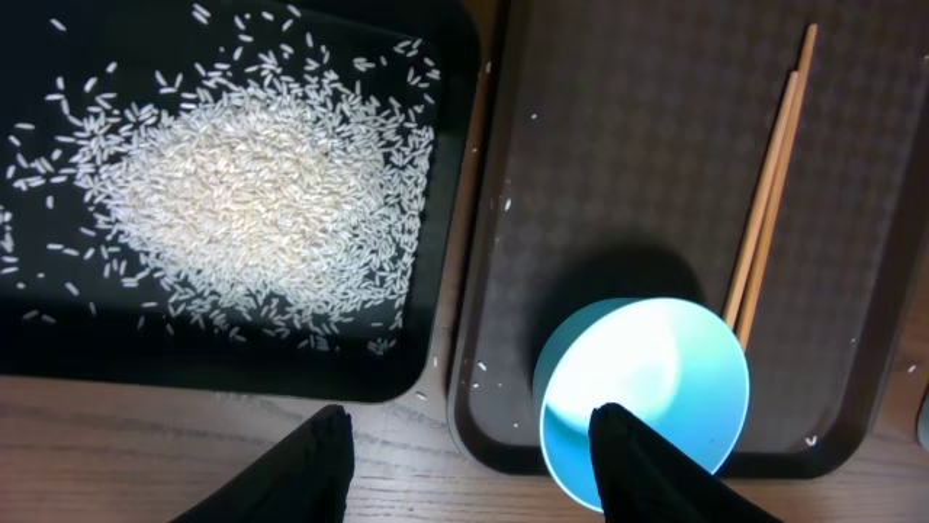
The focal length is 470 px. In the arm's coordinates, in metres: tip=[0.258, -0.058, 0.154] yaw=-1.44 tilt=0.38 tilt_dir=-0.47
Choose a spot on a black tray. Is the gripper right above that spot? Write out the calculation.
Black tray: at (147, 35)
Going straight down, the gripper lands at: (398, 283)
Gap right in the image ≈ -0.111 m
Gap up in the image ≈ 0.116 m
Image right, in the arm's axes = (cos(yaw), sin(yaw)) = (cos(-1.44), sin(-1.44)) = (0.130, -0.991)
Image up, in the arm's axes = (-sin(yaw), cos(yaw)) = (0.991, 0.130)
Move = gap right * image right + gap up * image up = -0.111 * (0.130, -0.991) + 0.116 * (0.991, 0.130) = (0.101, 0.125) m
Target = tip + move = (0.258, -0.058) + (0.101, 0.125) = (0.359, 0.067) m
Distance to move = sqrt(0.101^2 + 0.125^2) = 0.161 m
Lined up (within 0.02 m)? 0.161 >= 0.02, so no
